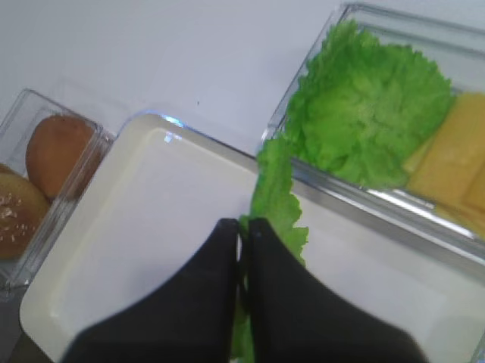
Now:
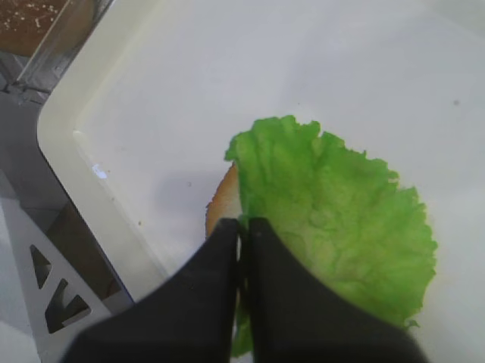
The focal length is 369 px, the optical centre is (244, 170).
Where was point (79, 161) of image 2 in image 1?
[58, 334]
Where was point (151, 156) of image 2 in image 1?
hidden
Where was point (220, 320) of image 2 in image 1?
on the gripper
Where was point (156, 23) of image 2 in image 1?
[104, 219]
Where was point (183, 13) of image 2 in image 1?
[122, 210]
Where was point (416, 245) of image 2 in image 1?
hidden
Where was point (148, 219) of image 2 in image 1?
out of view
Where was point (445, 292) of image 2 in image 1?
out of view
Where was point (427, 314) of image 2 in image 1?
out of view
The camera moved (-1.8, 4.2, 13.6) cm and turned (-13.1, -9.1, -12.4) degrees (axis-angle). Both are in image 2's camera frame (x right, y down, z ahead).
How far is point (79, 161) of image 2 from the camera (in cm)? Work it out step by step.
Match in image 1: (58, 334)
Lens distortion: small
With the camera's turn undone = (58, 334) rotated by (13.1, 9.1, 12.4) degrees = (116, 202)
Parallax in y = 202 - 161 = 41 px
Pixels from centre = 202 - 170 = 32 px
Depth = (focal length * move down - pixels from centre * move ahead) / parallax = (369 * 4.2 - 32 * 13.6) / 41 = (1549.8 - 435.2) / 41 = 1114.6 / 41 = 27.2 cm
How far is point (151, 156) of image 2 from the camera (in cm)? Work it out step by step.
Match in image 1: hidden, so can't triangulate
Estimated depth ~ 25.6 cm
